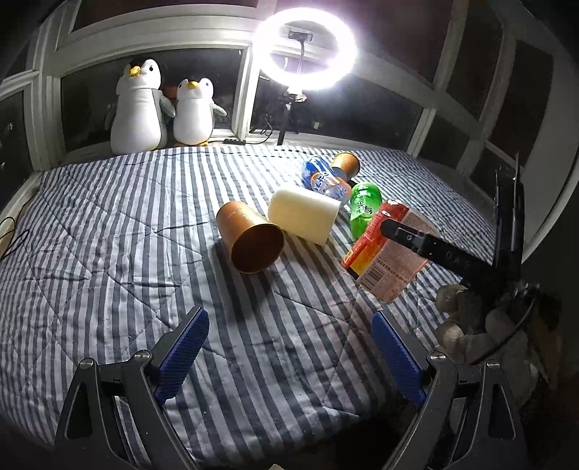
The green bottle, as compared with the striped bed cover at pixel (x=121, y=250), is found further to the right in the image.
Left/right direction to push the white cup to the plush penguin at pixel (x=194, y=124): left.
Vertical direction of the green bottle from the plush penguin in the frame: down
Pushing the striped bed cover at pixel (x=121, y=250) to the green bottle moves it, in depth from the camera, farther
The answer for where the striped bed cover at pixel (x=121, y=250) is vertically in the image relative to the plush penguin is down.
the depth move for the plush penguin to reach the white cup, relative to the camera, is closer
